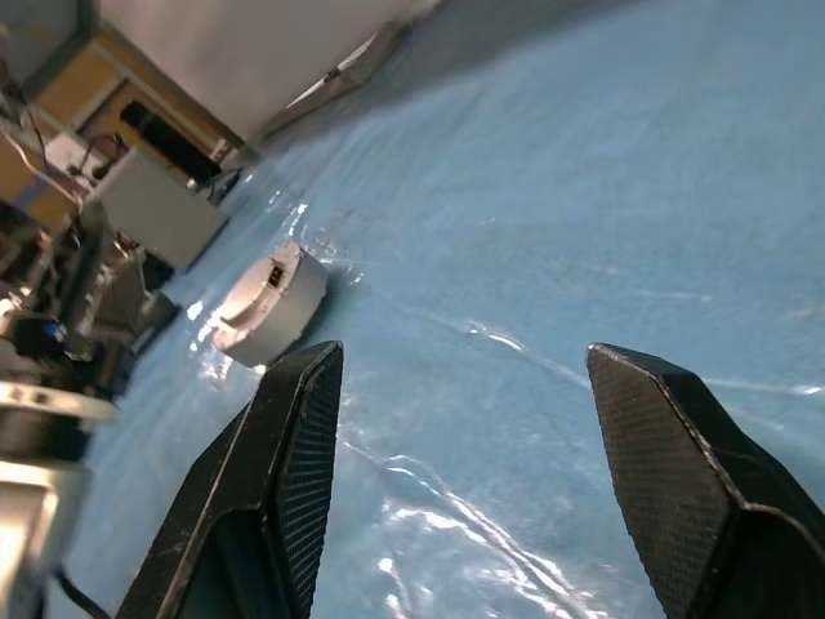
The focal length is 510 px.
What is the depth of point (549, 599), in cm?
13.4
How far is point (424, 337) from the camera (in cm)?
24.8
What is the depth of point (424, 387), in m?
0.224
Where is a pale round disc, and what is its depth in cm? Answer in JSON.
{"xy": [271, 303], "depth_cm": 32.7}
